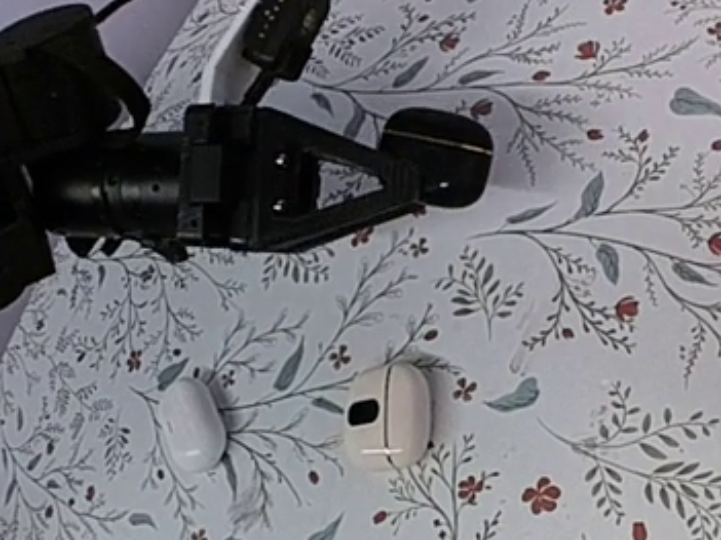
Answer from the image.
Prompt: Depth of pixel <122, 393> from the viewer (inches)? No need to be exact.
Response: That's 20 in.

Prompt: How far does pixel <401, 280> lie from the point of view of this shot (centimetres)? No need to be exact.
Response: About 39 cm from the camera.

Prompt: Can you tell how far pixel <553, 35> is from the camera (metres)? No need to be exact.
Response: Maybe 0.41 m.

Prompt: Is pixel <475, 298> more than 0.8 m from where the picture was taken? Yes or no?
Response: No

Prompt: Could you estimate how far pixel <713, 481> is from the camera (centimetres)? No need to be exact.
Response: Looks like 25 cm.

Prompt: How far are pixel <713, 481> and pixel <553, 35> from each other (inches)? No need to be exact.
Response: It's about 11 in.

